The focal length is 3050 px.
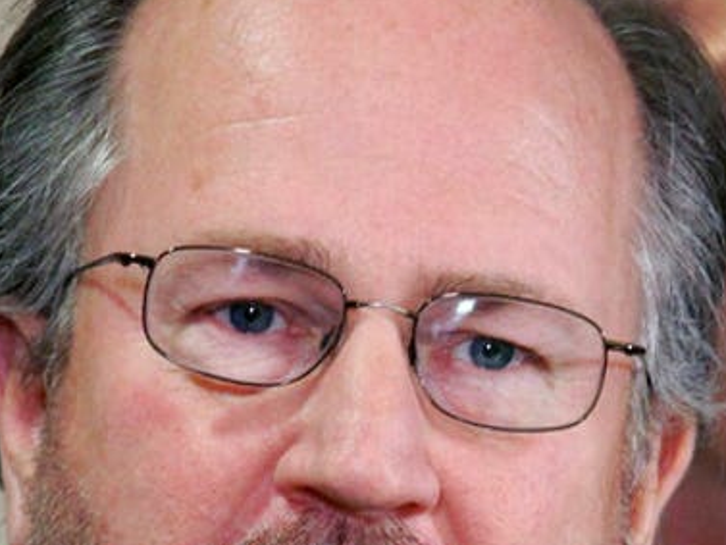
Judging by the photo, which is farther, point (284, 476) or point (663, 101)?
point (663, 101)

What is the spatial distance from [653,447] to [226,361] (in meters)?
0.36

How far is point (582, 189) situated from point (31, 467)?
1.34 ft

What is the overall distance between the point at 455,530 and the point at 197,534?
16cm

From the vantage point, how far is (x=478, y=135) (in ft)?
6.39

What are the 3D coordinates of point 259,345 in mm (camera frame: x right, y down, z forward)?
(-64, 45, 1875)

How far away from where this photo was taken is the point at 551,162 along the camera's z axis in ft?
6.52

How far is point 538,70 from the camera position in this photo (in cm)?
203

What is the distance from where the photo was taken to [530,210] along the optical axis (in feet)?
6.39

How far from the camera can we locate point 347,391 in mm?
1829

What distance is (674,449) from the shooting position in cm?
216

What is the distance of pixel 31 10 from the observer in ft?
7.19

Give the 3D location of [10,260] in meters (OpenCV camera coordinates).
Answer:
(-0.24, -0.01, 2.08)

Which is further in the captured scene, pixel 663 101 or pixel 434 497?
pixel 663 101

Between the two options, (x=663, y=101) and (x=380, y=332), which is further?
(x=663, y=101)

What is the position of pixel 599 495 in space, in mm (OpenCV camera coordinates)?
(154, 145, 1975)

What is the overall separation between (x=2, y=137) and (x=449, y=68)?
350 millimetres

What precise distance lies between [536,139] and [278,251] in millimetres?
207

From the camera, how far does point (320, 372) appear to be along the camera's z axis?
1.86m

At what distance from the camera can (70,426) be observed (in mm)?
1957

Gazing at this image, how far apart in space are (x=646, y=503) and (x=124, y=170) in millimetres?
431
